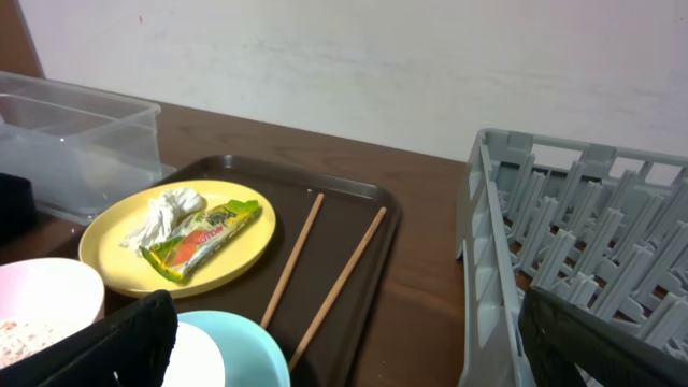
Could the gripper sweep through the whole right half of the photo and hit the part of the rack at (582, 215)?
yes
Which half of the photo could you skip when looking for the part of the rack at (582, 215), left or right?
left
